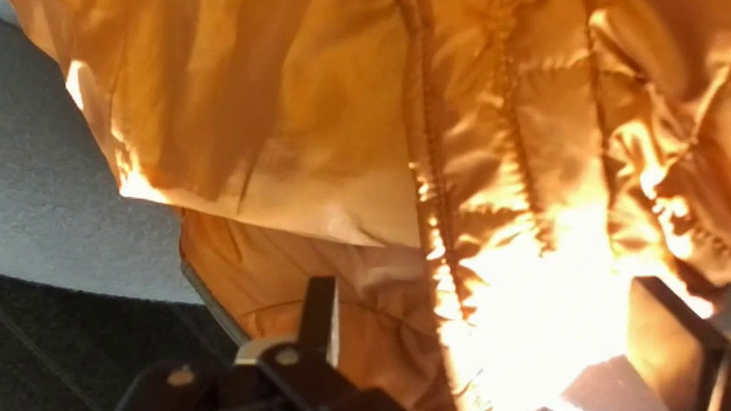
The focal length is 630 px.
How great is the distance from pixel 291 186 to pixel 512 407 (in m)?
0.12

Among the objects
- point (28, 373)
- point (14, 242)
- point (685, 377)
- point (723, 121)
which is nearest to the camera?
point (685, 377)

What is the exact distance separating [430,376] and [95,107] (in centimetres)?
17.8

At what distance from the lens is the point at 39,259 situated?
35.9 cm

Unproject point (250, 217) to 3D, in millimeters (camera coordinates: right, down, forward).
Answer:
(-43, 5, 236)

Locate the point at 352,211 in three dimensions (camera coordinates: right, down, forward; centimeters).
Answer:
(-0.5, 0.2, 22.4)

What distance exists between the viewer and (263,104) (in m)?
0.22

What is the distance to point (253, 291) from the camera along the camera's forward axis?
301 mm

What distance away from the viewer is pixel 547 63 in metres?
0.17

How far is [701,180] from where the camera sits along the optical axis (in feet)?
0.58

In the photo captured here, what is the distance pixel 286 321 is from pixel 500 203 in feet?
0.50

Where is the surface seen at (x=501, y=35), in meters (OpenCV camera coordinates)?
(0.038, -0.047, 0.176)

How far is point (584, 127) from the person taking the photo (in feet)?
0.57

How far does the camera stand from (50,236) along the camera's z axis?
0.35 metres

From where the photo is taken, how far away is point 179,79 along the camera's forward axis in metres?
0.23

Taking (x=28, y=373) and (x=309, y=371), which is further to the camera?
(x=28, y=373)

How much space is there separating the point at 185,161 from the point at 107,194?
0.14m

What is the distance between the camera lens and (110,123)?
0.25 metres

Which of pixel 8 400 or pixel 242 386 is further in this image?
pixel 8 400

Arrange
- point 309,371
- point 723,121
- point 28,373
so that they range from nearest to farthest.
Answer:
point 309,371 → point 723,121 → point 28,373

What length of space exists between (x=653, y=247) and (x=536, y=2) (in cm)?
8.2

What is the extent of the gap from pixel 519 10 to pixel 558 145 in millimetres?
39

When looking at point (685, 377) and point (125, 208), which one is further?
point (125, 208)
